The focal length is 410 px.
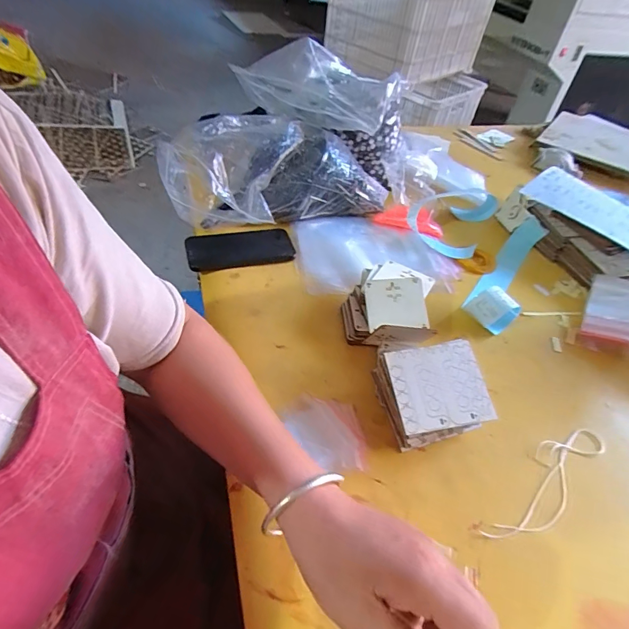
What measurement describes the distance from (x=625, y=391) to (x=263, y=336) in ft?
1.57

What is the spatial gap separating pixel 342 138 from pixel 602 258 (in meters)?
0.49

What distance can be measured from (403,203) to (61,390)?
656 millimetres

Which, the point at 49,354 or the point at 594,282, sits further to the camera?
the point at 594,282

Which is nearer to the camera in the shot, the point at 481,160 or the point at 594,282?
the point at 594,282

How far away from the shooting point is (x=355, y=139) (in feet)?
2.47

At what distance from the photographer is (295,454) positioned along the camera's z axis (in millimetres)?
318

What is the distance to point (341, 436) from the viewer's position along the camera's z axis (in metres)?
0.44

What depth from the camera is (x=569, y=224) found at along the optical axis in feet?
2.31

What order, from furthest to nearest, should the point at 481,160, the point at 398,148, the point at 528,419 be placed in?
1. the point at 481,160
2. the point at 398,148
3. the point at 528,419

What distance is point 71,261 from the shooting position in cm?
26.8

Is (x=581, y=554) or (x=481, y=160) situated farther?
(x=481, y=160)

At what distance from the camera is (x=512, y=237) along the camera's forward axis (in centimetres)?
76.5

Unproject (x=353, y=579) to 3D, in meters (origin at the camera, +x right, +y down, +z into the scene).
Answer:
(0.023, 0.156, 0.245)

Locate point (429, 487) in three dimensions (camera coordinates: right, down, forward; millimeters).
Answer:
(118, 177, 425)

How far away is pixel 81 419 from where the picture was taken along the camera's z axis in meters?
0.28

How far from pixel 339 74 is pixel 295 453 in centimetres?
70.0

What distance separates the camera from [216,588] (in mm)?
474

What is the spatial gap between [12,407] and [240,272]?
41.3cm

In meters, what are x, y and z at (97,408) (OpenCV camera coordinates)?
(-0.156, 0.068, 0.298)

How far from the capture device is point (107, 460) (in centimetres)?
31.2

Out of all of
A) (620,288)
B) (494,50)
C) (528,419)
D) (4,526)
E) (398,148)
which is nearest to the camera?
(4,526)

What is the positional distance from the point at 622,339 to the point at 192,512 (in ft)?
2.02
